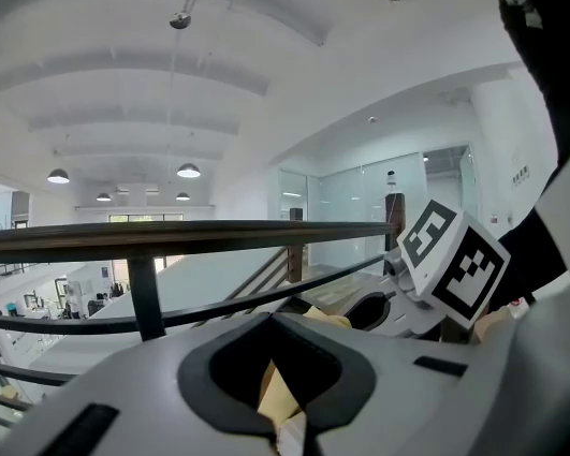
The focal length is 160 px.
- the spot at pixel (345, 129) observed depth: 179 centimetres.
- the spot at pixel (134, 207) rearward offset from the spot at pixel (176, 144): 60 centimetres.
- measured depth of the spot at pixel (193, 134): 347 centimetres.
